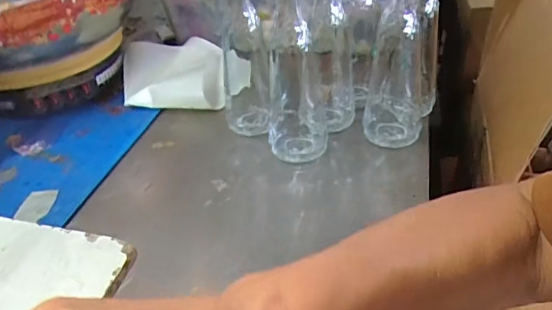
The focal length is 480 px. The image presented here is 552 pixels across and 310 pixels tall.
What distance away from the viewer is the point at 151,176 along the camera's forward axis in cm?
56.5

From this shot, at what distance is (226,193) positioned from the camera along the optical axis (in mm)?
529

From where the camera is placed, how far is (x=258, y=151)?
58.6cm

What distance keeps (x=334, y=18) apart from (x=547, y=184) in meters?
0.326

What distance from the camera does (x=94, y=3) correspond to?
57.4cm

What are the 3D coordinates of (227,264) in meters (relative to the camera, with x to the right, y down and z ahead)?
(-0.047, 0.106, 0.466)

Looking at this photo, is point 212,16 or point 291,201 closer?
point 291,201

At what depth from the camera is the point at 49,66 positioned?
625mm

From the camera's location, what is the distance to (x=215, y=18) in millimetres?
755

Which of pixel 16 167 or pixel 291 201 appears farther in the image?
pixel 16 167

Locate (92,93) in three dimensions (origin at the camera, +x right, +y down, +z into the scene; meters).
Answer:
(-0.260, -0.087, 0.691)

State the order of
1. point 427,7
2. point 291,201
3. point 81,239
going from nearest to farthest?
point 81,239, point 291,201, point 427,7

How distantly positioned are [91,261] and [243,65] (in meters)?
0.315

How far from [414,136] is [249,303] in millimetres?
431

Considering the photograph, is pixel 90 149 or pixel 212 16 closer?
pixel 90 149

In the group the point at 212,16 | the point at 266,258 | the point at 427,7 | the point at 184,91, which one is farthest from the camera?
the point at 212,16

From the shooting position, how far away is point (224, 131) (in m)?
0.609

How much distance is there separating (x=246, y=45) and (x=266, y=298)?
0.408m

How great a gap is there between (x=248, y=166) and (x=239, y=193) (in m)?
0.055

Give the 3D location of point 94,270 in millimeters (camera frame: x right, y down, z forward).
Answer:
(-114, 72, 308)

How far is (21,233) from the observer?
33.1cm

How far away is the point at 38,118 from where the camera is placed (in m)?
0.644

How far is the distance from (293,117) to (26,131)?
0.349 metres
